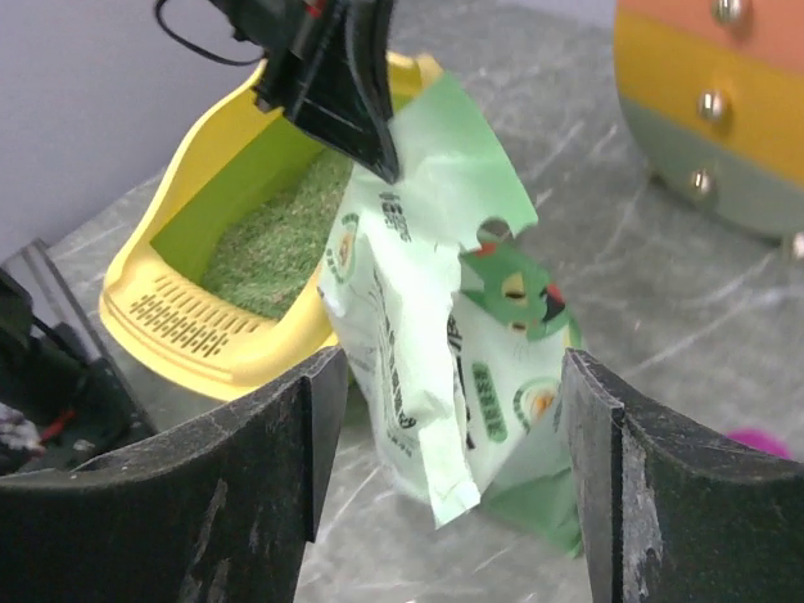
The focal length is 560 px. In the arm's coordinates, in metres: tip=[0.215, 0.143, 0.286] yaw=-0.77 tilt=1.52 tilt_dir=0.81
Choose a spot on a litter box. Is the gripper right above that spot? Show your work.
Litter box: pixel (213, 346)
Spot straight below the gripper: (554, 571)
Gap right in the image ~ -0.244 m
Gap up in the image ~ 0.152 m
Image right, in the arm's axes = (cos(yaw), sin(yaw)) = (cos(-0.77), sin(-0.77)) = (0.718, -0.696)
Image up, in the arm's axes = (-sin(yaw), cos(yaw)) = (0.696, 0.718)
Move = gap right * image right + gap up * image up = -0.244 * (0.718, -0.696) + 0.152 * (0.696, 0.718) = (-0.069, 0.279) m
Target = tip + move = (0.215, 0.143) + (-0.069, 0.279) = (0.146, 0.422) m
Length of the move = sqrt((-0.069)**2 + 0.279**2) = 0.287 m
Lined up (within 0.02 m)? 0.287 >= 0.02, so no
